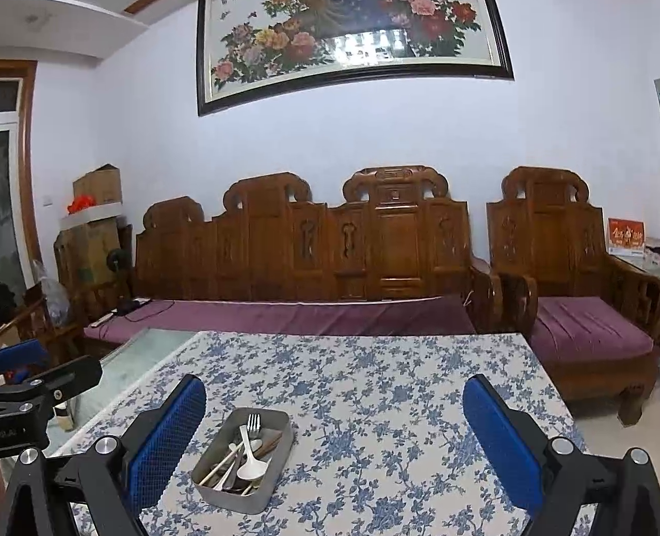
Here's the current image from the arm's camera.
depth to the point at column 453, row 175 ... 1.45 meters.
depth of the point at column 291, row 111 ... 1.57 meters.
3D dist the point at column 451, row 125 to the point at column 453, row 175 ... 0.26 meters.
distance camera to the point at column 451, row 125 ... 1.40 meters.
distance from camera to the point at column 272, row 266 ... 1.69 meters.
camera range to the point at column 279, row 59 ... 1.50 meters.
